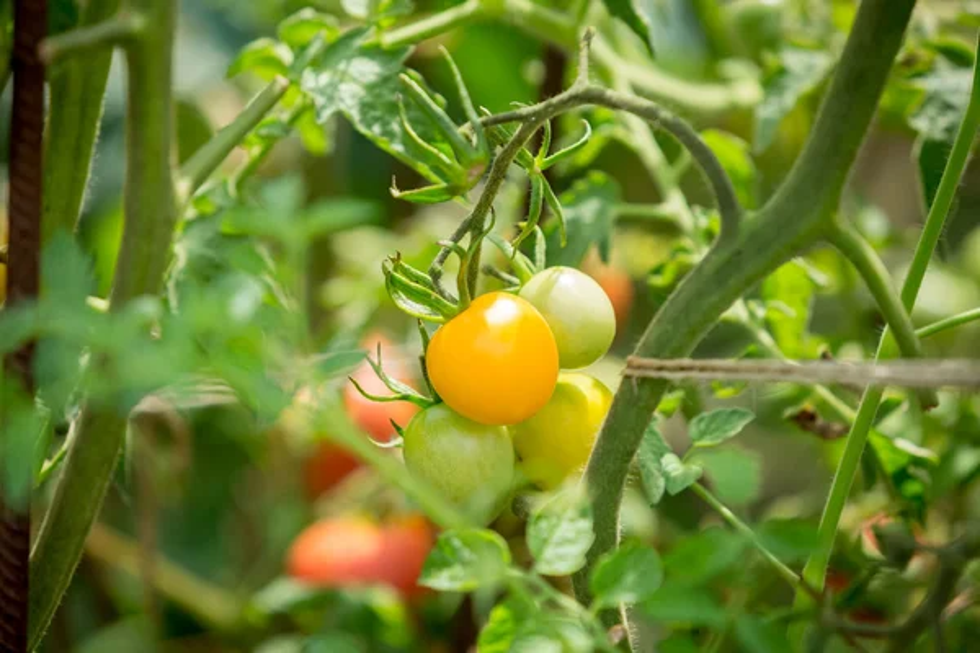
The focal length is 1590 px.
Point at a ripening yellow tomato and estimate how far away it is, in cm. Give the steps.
Pixel: (495, 361)
Edges: (448, 405), (541, 315)
Size in the image = √((541 − 448)² + (405 − 315)²) = 129 px
Physical size ≈ 2.9 cm
Depth = focal length × physical size ÷ size in the image = 1590 × 2.9 ÷ 129 = 35.7 cm
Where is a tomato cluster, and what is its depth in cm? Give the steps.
Pixel: (515, 392)
Edges: (446, 497), (583, 275)
Size in the image = √((583 − 446)² + (497 − 275)²) = 261 px
Physical size ≈ 5.9 cm
Depth = focal length × physical size ÷ size in the image = 1590 × 5.9 ÷ 261 = 35.9 cm
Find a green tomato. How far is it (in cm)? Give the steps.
Pixel: (461, 459)
Edges: (412, 418), (507, 498)
Size in the image = √((507 − 412)² + (498 − 418)²) = 124 px
Physical size ≈ 2.8 cm
Depth = focal length × physical size ÷ size in the image = 1590 × 2.8 ÷ 124 = 35.9 cm
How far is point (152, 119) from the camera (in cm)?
38.0
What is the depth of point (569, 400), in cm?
37.5
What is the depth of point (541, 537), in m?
0.319
